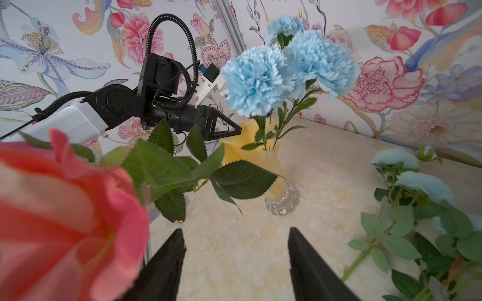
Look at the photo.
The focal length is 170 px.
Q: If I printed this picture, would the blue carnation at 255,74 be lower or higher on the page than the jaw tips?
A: In the picture, the blue carnation at 255,74 appears higher than the jaw tips.
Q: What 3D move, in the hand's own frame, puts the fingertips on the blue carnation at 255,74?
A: It's 0.020 meters right, 0.069 meters up and 0.133 meters forward.
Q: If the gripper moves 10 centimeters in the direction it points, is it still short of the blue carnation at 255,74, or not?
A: yes
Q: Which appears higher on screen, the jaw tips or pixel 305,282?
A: The jaw tips are higher in the image.
